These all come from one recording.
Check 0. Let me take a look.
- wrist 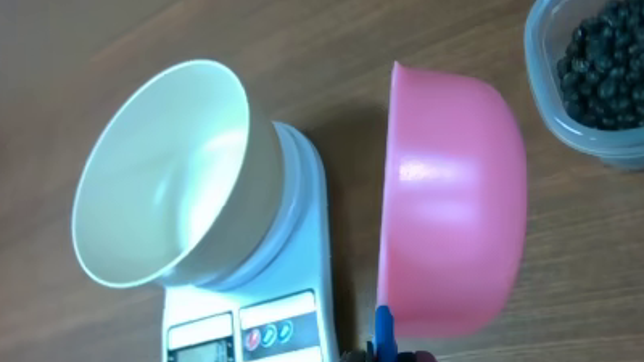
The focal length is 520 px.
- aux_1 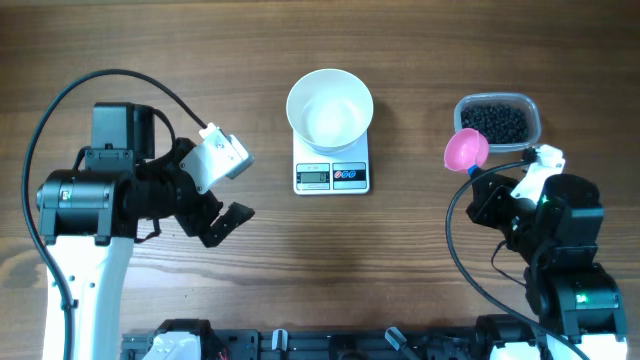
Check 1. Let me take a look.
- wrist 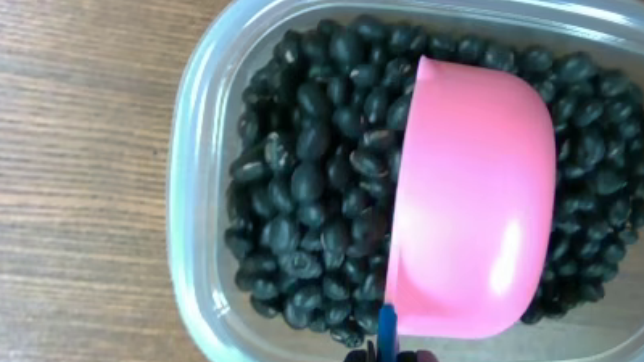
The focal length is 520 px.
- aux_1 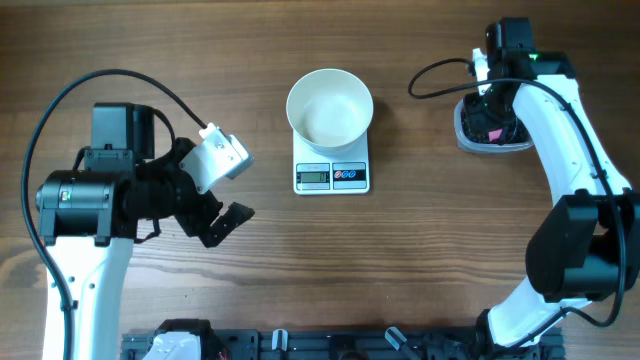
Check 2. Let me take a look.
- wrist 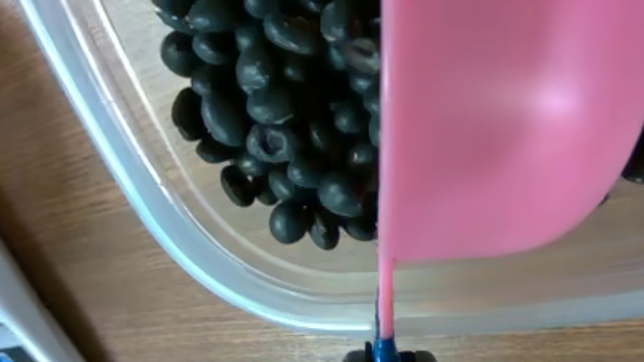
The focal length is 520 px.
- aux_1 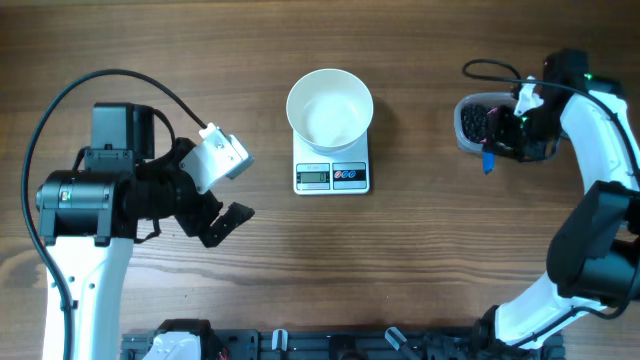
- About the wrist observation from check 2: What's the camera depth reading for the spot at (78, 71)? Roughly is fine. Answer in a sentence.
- It's roughly 106 mm from the lens.
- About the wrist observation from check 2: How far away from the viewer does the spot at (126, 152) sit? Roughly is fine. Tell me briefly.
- Close to 110 mm.
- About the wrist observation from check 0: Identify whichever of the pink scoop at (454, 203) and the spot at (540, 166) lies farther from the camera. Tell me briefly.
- The spot at (540, 166), I'd say.
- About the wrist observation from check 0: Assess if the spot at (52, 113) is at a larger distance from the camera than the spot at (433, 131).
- Yes.
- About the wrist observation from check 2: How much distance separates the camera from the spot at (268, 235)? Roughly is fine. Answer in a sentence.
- It's 201 mm away.
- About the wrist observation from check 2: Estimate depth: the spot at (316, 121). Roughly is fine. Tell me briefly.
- Roughly 104 mm.
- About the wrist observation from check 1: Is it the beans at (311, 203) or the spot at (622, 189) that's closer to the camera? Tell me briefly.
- The beans at (311, 203), by the look of it.
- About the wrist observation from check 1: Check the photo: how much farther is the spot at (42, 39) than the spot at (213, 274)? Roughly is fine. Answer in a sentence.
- I'd say 48 mm.
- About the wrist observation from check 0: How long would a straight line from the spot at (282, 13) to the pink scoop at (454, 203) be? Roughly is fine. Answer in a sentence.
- It's about 473 mm.
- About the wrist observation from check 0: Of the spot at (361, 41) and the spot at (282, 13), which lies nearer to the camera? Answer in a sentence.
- Pretty sure it's the spot at (361, 41).
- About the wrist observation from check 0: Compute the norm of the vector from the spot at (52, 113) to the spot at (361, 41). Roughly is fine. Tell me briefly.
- Around 482 mm.
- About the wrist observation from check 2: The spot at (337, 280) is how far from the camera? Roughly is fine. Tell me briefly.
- Somewhere near 195 mm.
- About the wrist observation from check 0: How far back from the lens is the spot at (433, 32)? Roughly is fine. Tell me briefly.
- Close to 411 mm.
